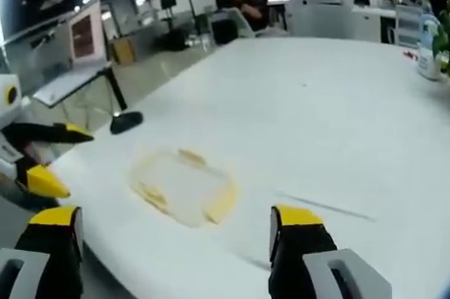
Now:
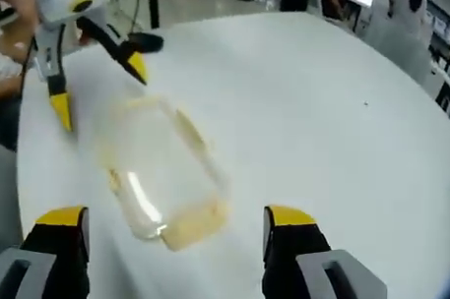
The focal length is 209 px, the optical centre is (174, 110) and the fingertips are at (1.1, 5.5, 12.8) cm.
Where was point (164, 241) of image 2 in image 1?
[210, 220]
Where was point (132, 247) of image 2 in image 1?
[192, 234]
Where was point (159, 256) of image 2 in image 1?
[211, 230]
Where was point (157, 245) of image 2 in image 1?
[206, 225]
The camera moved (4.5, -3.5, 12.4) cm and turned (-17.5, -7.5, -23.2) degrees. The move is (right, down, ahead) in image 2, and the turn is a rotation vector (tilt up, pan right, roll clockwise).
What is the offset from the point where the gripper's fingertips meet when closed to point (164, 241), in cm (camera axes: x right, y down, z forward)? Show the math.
Match in image 1: (210, 220)
Lens distortion: large, but it mostly cancels out here
Without the rotation = (210, 220) rotated by (17.5, 7.5, 23.2) degrees = (202, 160)
Shift in y = 160 - 241 = -81 px
Pixels from centre = 160 - 110 = 50 px
Depth = (focal length * move down - pixels from centre * move ahead) / shift = (209 * (-3.5) - 50 * 12.4) / (-81) = (-731.5 - 620) / (-81) = -1351.5 / (-81) = 16.7 cm
Right of the camera: about -0.9 cm
Down from the camera: about 12.2 cm
From the fingertips = (right, down, depth) - fingertips = (-0.9, 12.2, 16.7) - (1.1, 5.5, 12.8) = (-2.0, 6.7, 3.9) cm
Would the fingertips close on that exact spot? no
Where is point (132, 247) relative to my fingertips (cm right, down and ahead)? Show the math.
Match in image 1: (192, 234)
Lens distortion: large, but it mostly cancels out here
Without the rotation = (192, 234) rotated by (17.5, 7.5, 23.2) degrees = (183, 163)
Shift in y = 163 - 247 = -84 px
Pixels from centre = 163 - 110 = 53 px
Depth = (focal length * move down - pixels from centre * move ahead) / shift = (209 * (-3.5) - 53 * 12.4) / (-84) = (-731.5 - 657.2) / (-84) = -1388.7 / (-84) = 16.5 cm
Right of the camera: about -4.0 cm
Down from the camera: about 13.0 cm
From the fingertips = (right, down, depth) - fingertips = (-4.0, 13.0, 16.5) - (1.1, 5.5, 12.8) = (-5.1, 7.5, 3.7) cm
Would the fingertips close on that exact spot? no
